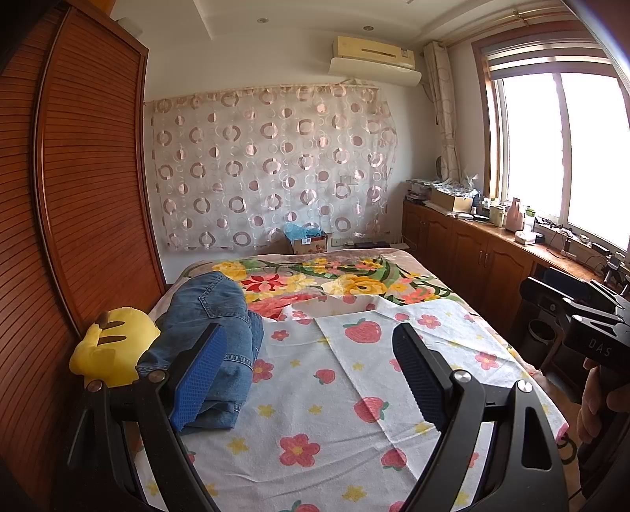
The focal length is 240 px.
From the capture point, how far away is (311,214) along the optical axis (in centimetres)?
215.3

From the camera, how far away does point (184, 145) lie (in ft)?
5.634

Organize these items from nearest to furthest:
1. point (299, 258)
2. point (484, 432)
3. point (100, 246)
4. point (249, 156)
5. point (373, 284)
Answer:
1. point (484, 432)
2. point (100, 246)
3. point (373, 284)
4. point (299, 258)
5. point (249, 156)

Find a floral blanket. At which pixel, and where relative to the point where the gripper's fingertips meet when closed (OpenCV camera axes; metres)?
(335, 279), offset (0.135, 0.041, 1.136)

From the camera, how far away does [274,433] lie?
0.893ft

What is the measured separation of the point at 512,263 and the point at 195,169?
2.461 meters

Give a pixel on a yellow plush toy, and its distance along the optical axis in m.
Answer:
(114,346), 0.477 m

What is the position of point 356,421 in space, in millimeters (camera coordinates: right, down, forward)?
(67, 219, 287)

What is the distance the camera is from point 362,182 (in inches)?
82.34

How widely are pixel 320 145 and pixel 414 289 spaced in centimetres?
145.8

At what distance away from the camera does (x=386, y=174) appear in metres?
2.087

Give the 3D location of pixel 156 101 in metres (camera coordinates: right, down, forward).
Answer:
(-1.383, -1.480, 1.503)

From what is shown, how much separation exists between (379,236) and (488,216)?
1.071 meters

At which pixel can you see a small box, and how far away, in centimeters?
[309,242], 200.2 centimeters

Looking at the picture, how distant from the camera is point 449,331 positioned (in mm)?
453

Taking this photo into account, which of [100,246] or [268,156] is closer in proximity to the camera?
[100,246]

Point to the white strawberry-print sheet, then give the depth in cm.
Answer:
(335, 394), 33.8 cm

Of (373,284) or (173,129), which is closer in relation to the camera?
(373,284)

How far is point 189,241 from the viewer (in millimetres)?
2036

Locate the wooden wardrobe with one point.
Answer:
[79, 177]

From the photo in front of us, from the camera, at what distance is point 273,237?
7.077ft

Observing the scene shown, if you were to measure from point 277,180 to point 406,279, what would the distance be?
4.436 ft
